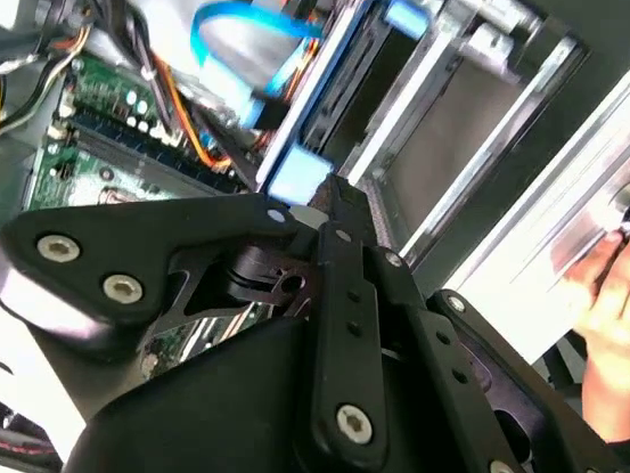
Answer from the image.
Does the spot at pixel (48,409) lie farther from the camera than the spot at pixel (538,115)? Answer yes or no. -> No.
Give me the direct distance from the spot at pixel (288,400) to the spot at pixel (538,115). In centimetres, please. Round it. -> 16
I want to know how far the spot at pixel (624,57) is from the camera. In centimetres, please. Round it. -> 17
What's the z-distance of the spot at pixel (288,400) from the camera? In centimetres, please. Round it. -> 7
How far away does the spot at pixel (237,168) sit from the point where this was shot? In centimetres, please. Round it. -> 29
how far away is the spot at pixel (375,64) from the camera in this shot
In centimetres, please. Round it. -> 19
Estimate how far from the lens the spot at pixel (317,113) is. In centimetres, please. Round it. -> 21
